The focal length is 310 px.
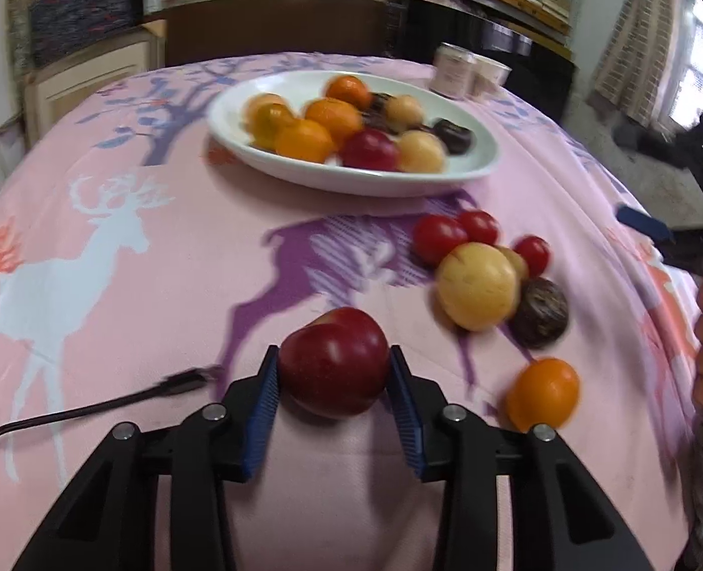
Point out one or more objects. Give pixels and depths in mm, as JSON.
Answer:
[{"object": "red apple", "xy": [335, 362], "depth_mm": 95}, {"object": "pink cloth", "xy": [137, 329], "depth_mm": 122}]

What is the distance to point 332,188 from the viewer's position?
177mm

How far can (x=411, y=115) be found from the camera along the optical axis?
246 millimetres

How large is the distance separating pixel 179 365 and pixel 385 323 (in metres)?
0.099

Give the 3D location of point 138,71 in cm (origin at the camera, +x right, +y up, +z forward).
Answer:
(-72.6, 74.5, 68.2)

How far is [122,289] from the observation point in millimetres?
133

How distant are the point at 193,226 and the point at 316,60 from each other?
0.456 m

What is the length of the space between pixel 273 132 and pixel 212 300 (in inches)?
5.10

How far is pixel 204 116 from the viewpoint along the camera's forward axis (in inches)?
10.33

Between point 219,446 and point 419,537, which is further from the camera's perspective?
point 419,537

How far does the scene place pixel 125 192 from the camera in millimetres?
178

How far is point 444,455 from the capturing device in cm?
6.7

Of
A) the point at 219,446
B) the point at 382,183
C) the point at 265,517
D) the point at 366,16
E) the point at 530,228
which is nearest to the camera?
the point at 219,446

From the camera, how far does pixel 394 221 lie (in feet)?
0.643

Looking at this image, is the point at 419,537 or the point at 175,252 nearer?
the point at 419,537

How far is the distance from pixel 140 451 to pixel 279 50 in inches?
46.87

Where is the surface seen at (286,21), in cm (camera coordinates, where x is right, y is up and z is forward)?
(-20.8, 92.0, 76.7)

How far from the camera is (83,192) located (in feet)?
0.550
